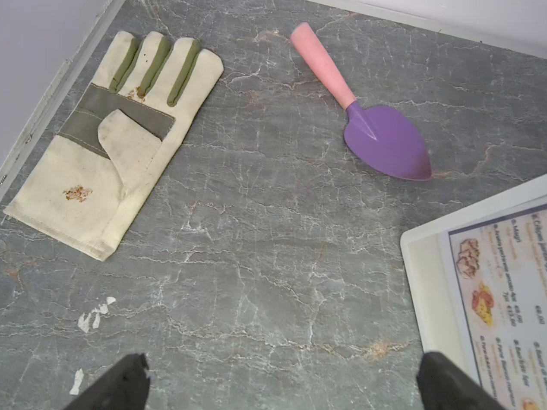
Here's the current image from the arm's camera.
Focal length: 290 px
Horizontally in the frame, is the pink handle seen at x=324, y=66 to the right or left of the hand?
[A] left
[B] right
B
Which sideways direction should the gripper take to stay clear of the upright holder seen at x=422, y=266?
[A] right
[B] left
B
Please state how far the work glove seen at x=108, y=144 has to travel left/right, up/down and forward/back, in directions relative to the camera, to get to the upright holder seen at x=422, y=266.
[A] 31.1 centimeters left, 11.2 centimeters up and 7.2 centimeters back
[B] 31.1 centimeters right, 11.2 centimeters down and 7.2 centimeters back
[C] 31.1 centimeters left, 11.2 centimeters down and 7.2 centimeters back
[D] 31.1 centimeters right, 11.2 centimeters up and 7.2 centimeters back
B
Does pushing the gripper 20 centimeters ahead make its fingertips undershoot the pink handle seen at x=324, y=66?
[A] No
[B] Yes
B
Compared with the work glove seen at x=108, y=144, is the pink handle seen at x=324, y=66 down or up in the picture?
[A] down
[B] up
B
